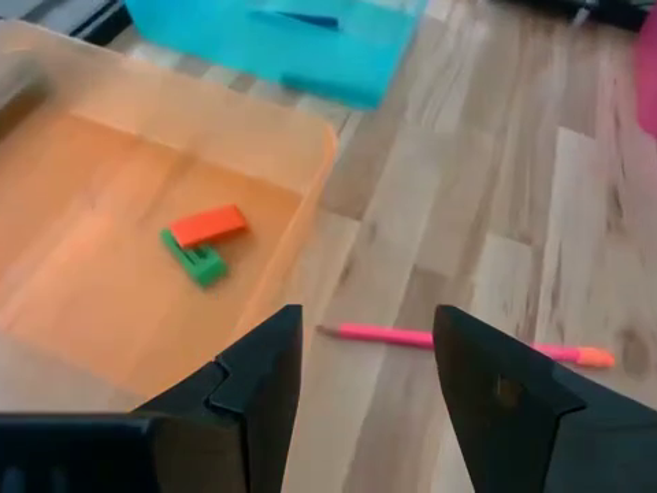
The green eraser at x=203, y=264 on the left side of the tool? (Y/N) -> Y.
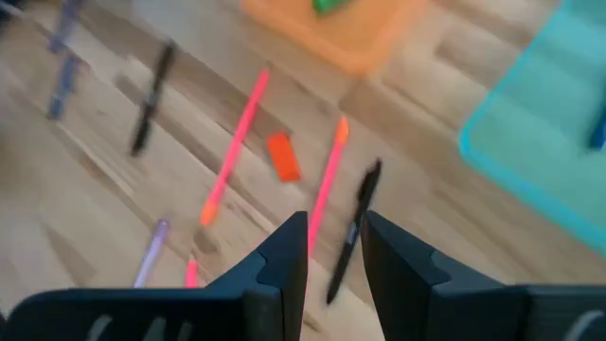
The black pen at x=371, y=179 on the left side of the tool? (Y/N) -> N.
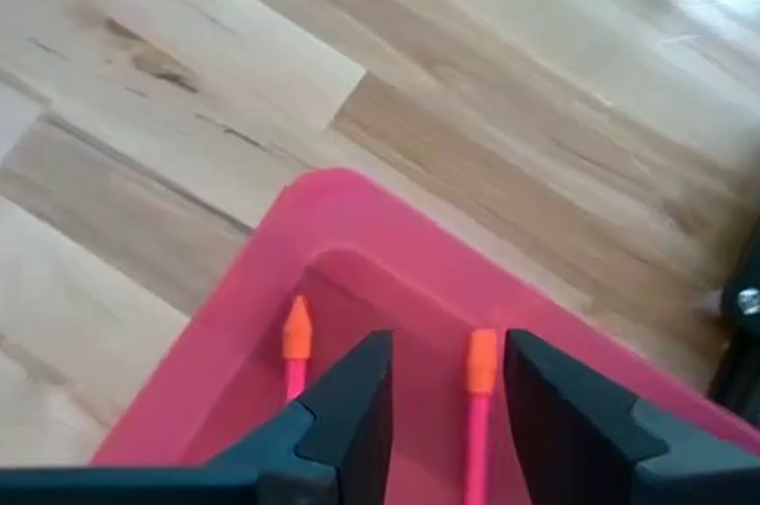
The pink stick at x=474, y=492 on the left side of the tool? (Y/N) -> N.
